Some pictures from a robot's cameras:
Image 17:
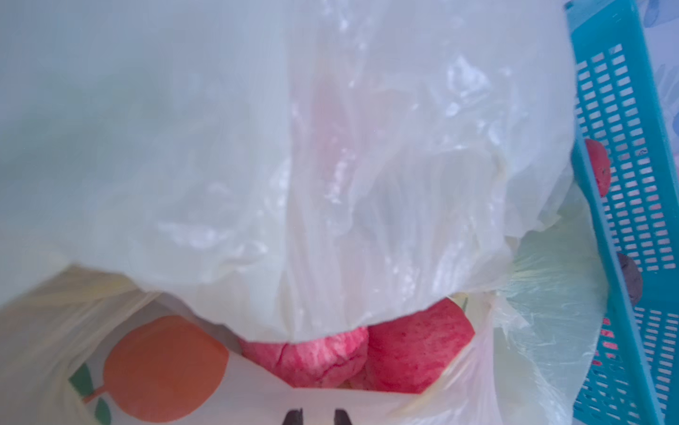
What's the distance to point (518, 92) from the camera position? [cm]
9.6 cm.
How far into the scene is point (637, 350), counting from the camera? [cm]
21.8 cm.
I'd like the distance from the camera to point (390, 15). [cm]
7.3 cm.
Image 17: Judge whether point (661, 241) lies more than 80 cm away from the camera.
No.
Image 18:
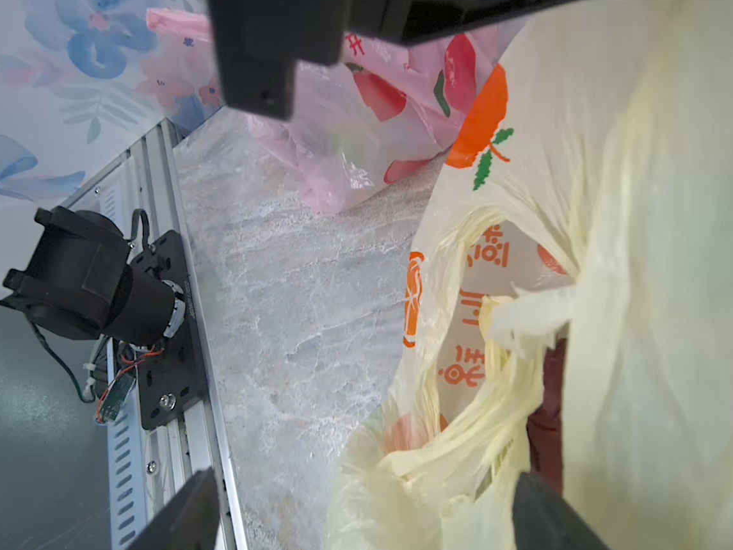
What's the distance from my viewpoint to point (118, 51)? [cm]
53.8 cm.
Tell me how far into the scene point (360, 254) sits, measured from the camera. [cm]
38.1 cm.
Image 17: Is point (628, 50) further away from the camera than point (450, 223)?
Yes.
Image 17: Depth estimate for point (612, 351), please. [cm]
23.8 cm.
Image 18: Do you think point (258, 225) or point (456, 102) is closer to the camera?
Point (456, 102).
